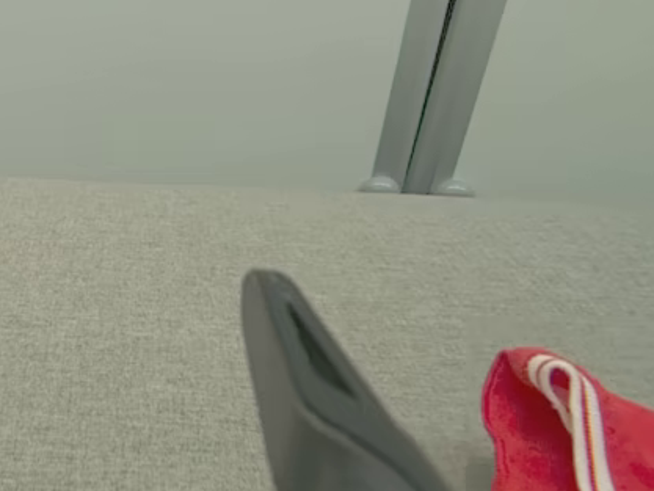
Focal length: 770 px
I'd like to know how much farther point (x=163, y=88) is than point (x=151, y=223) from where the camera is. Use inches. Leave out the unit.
12.3

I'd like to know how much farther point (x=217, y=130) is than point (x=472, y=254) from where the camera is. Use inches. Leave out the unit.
12.8

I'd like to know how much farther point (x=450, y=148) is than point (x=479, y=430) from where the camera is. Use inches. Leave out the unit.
19.3

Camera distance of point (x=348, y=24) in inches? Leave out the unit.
27.4

